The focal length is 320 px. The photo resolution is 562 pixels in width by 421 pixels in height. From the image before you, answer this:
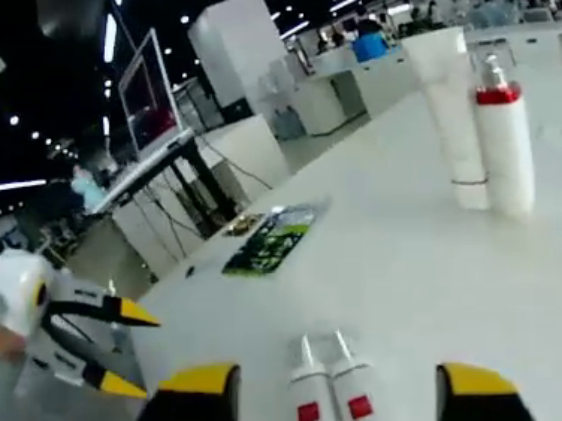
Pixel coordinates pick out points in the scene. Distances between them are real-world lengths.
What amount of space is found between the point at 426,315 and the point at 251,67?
4.82 metres

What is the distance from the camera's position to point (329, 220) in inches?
16.07

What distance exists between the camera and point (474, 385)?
0.240 ft

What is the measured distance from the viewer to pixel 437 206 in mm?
319

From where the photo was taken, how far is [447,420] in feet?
0.21

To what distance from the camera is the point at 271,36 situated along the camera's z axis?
4479 millimetres

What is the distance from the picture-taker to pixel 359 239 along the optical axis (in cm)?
34.0

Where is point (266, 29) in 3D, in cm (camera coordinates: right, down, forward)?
(-33.4, -289.6, 442.6)

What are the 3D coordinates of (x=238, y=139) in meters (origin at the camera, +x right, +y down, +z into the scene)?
(-0.293, -0.474, 2.061)

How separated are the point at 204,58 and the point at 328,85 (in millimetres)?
2376

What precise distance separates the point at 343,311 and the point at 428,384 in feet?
0.35

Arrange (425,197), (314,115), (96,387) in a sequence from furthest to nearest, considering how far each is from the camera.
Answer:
(314,115), (425,197), (96,387)

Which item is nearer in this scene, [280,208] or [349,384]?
[349,384]

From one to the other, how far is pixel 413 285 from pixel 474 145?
14.3 centimetres

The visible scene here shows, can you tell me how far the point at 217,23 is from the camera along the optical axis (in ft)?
13.45

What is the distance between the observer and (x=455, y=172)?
0.909 ft

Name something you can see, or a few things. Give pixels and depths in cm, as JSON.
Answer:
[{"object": "red collar", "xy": [498, 96], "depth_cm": 19.2}, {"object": "white tube", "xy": [449, 111], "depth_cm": 24.4}]

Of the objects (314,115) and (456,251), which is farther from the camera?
(314,115)
